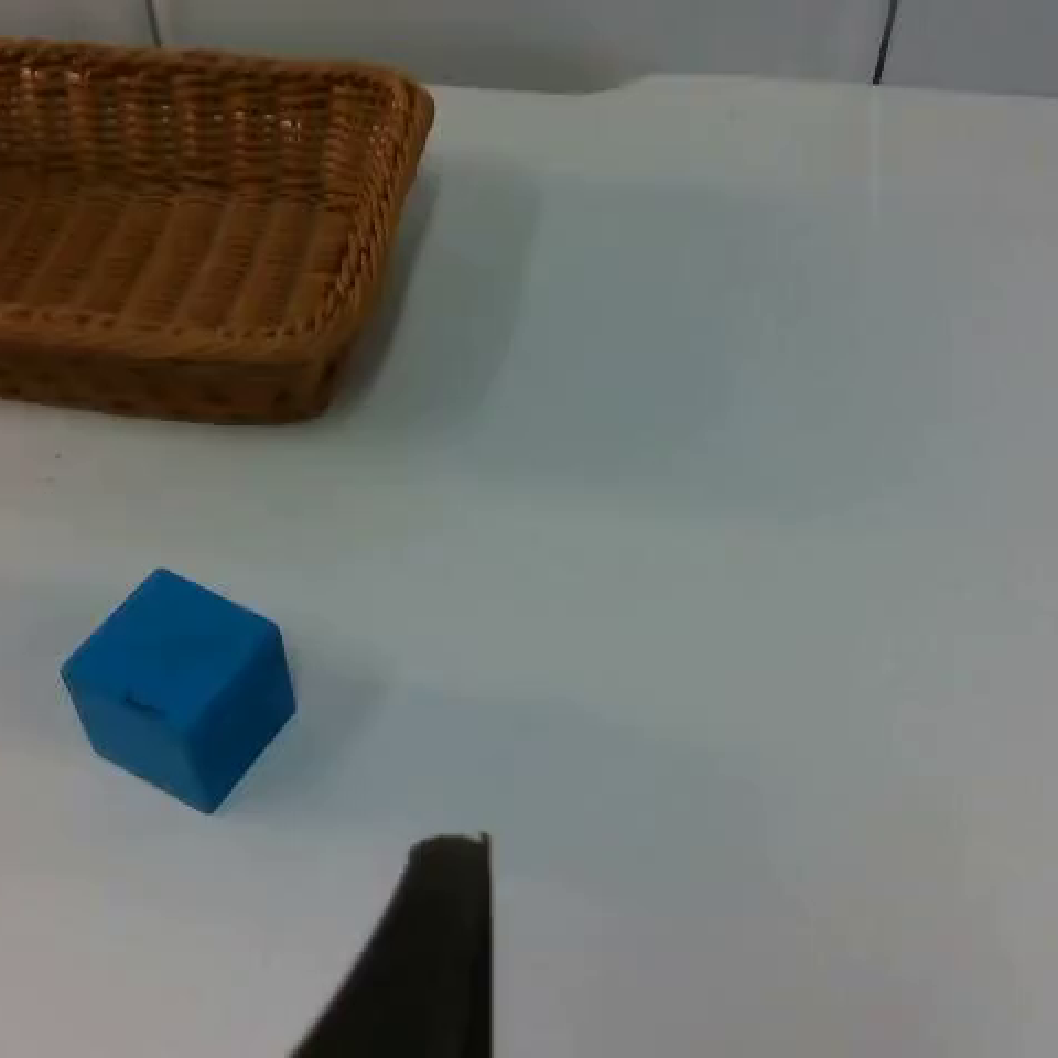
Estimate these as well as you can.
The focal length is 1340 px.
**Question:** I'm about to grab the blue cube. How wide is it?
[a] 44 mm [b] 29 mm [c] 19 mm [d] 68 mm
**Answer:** d

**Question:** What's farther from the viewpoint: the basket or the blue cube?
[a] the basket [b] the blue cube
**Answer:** a

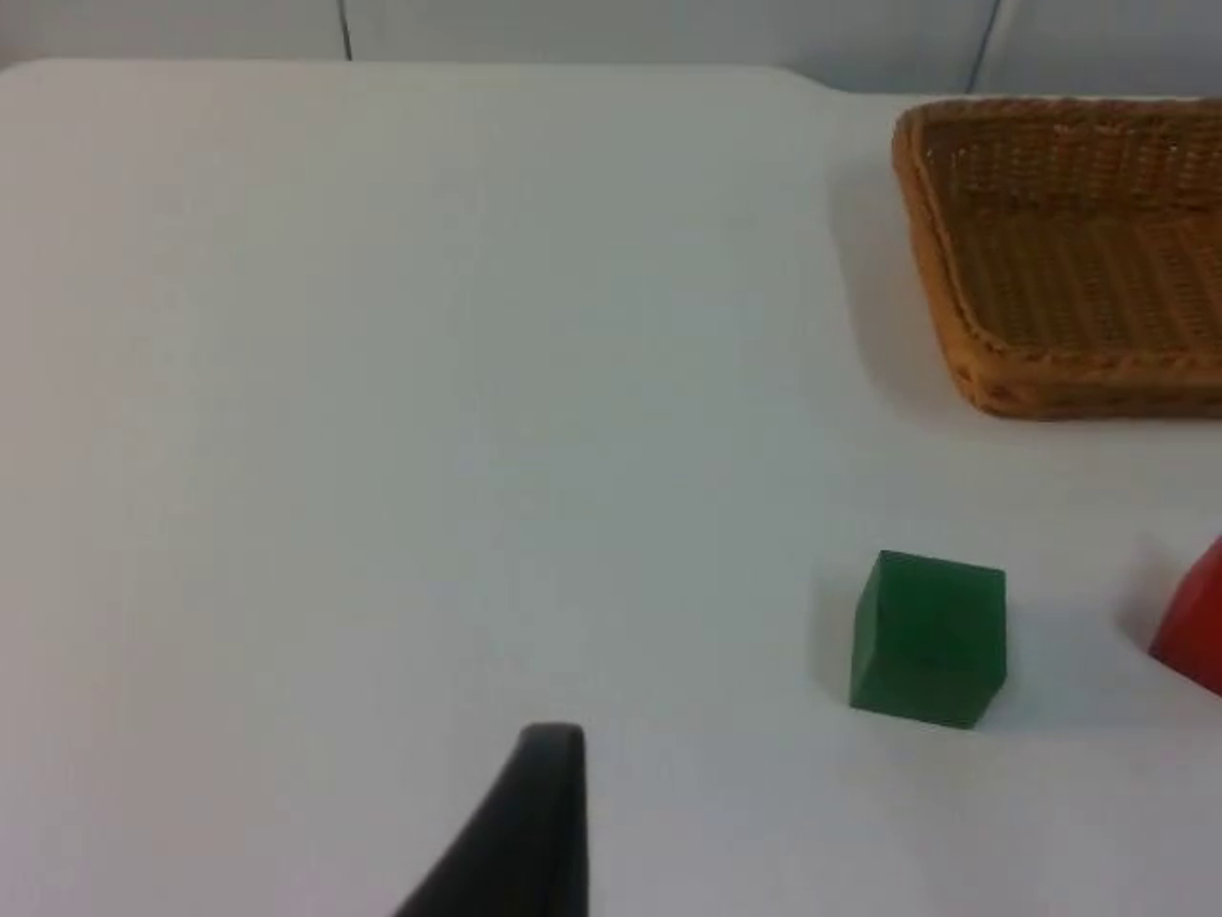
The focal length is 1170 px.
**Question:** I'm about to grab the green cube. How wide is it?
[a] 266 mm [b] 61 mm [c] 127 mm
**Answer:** b

